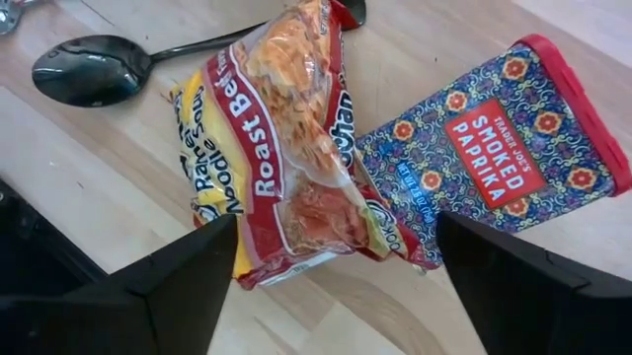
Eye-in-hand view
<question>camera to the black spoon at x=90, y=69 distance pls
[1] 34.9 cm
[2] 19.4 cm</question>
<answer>[2] 19.4 cm</answer>
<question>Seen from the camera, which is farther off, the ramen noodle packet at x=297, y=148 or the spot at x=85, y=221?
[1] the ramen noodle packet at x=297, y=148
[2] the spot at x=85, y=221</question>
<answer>[2] the spot at x=85, y=221</answer>
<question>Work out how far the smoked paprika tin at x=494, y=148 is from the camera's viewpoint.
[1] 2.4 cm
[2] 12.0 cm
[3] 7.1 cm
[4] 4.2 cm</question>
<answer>[2] 12.0 cm</answer>
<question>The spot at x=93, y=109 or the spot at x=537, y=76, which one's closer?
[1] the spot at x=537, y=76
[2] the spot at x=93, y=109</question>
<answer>[1] the spot at x=537, y=76</answer>
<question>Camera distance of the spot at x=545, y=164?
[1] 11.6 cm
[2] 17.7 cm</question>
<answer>[1] 11.6 cm</answer>
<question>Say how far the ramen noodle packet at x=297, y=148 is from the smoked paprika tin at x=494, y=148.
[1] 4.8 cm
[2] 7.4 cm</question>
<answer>[2] 7.4 cm</answer>
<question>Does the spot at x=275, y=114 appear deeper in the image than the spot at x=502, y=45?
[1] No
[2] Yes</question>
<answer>[1] No</answer>
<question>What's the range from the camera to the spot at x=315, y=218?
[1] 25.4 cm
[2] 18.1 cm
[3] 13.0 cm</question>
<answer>[3] 13.0 cm</answer>
